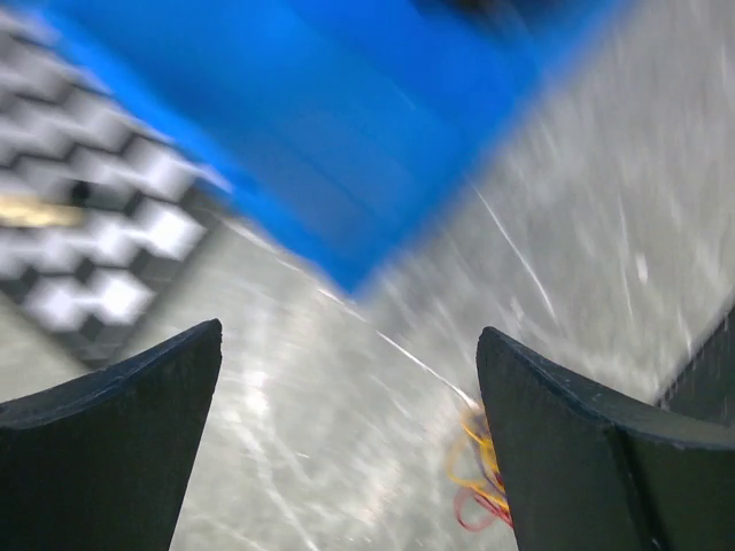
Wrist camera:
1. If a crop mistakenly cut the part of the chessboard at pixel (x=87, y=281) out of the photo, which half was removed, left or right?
left
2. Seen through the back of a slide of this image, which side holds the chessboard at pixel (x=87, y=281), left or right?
right
